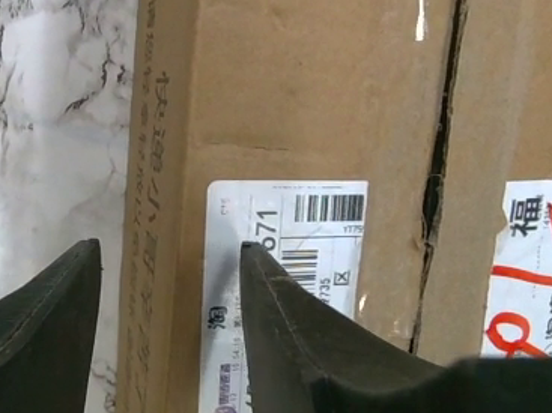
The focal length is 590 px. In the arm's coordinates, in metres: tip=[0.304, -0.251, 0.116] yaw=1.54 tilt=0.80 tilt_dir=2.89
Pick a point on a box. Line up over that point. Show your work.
Box: at (337, 62)
Spot straight below the gripper: (159, 244)
Error right in the picture ≈ 0.046 m
Error up in the picture ≈ 0.048 m
Picture right, in the arm's axes = (cos(yaw), sin(yaw)) = (cos(1.54), sin(1.54)) = (0.031, 1.000)
Picture up, in the arm's axes = (-sin(yaw), cos(yaw)) = (-1.000, 0.031)
Move = error right × picture right + error up × picture up = 0.046 × (0.031, 1.000) + 0.048 × (-1.000, 0.031) = (-0.047, 0.047) m
Goal = tip + move = (0.304, -0.251) + (-0.047, 0.047) = (0.257, -0.204) m
Length of the move = √((-0.047)² + 0.047²) = 0.066 m
Lined up before the move (within 0.02 m)? 0.066 ≥ 0.02, so no
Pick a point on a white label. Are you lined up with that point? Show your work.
White label: at (307, 223)
Spot straight below the gripper: (159, 244)
Error right in the picture ≈ 0.038 m
Error up in the picture ≈ 0.006 m
Picture right, in the arm's axes = (cos(yaw), sin(yaw)) = (cos(1.54), sin(1.54)) = (0.031, 1.000)
Picture up, in the arm's axes = (-sin(yaw), cos(yaw)) = (-1.000, 0.031)
Move = error right × picture right + error up × picture up = 0.038 × (0.031, 1.000) + 0.006 × (-1.000, 0.031) = (-0.005, 0.038) m
Goal = tip + move = (0.304, -0.251) + (-0.005, 0.038) = (0.299, -0.213) m
Length of the move = √((-0.005)² + 0.038²) = 0.038 m
Lined up (within 0.02 m)? 0.038 ≥ 0.02, so no
